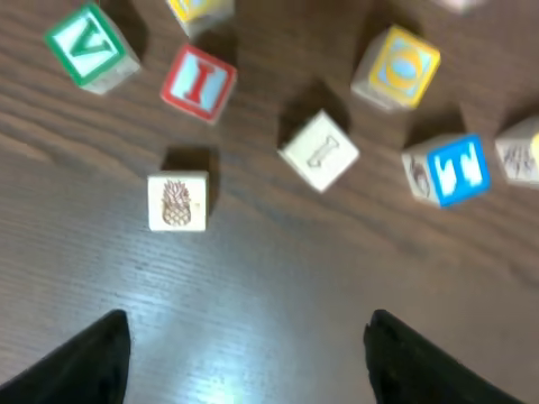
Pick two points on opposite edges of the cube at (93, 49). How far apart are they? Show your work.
True span: about 3.2 cm
Edges: (66, 69), (119, 32)
Span in pixels = sqrt((119 - 66)^2 + (69 - 32)^2) = 65 px
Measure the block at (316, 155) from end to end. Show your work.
True span: about 3.2 cm
Edges: (298, 173), (342, 130)
Span in pixels = sqrt((342 - 298)^2 + (173 - 130)^2) = 62 px
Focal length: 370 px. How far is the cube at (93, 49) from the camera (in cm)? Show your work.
Depth = focal length * true span / span in pixels = 370 * 3.2 / 65 = 18.2 cm
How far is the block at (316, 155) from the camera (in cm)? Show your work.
Depth = focal length * true span / span in pixels = 370 * 3.2 / 62 = 19.1 cm
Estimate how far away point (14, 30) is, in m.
0.20
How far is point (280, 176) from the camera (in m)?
0.22
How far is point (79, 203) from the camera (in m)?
0.22
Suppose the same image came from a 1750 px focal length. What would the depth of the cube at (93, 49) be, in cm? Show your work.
Depth = focal length * true span / span in pixels = 1750 * 3.2 / 65 = 86.2 cm
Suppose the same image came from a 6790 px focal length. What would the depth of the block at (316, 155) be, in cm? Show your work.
Depth = focal length * true span / span in pixels = 6790 * 3.2 / 62 = 350.5 cm
